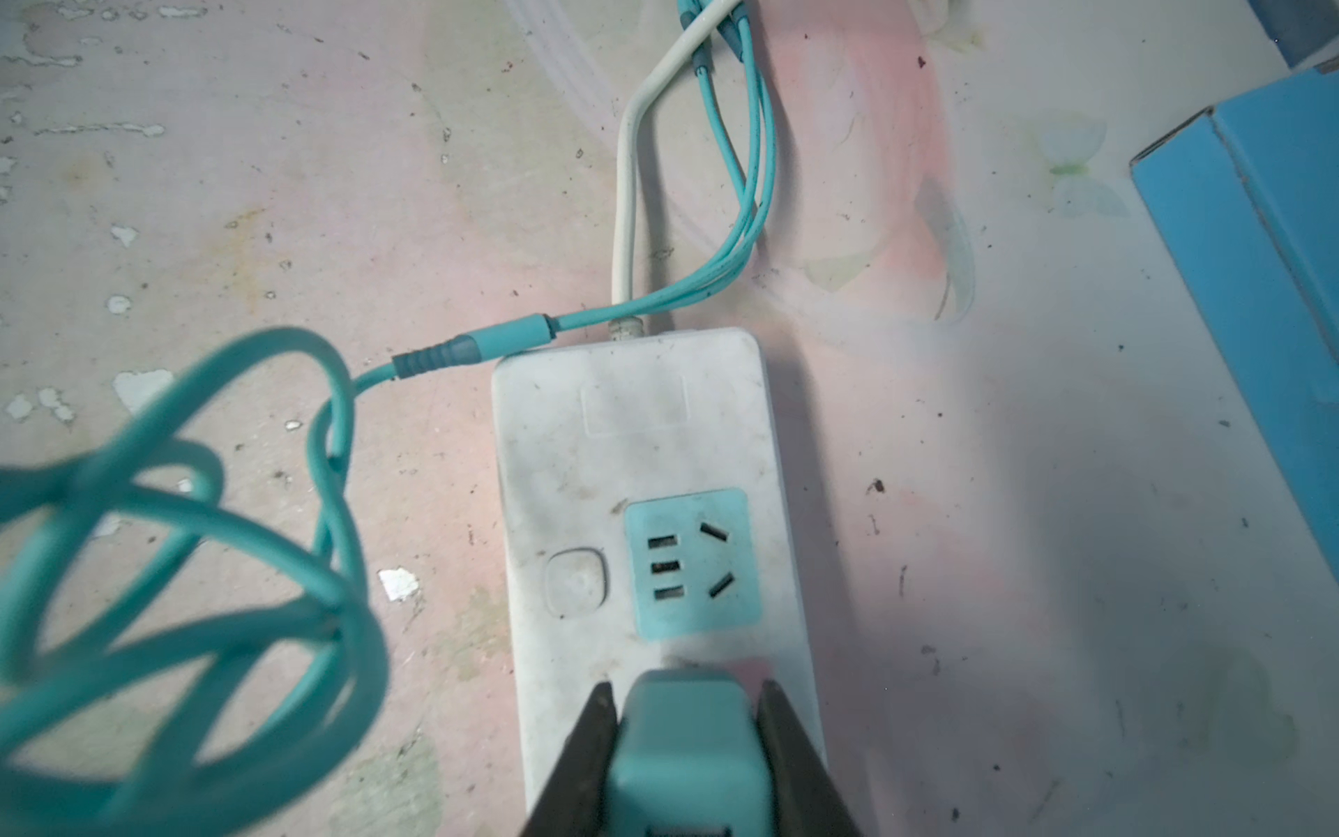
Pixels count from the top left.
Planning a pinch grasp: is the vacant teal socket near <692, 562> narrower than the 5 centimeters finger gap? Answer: Yes
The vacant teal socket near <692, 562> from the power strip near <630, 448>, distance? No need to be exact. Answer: 3 centimeters
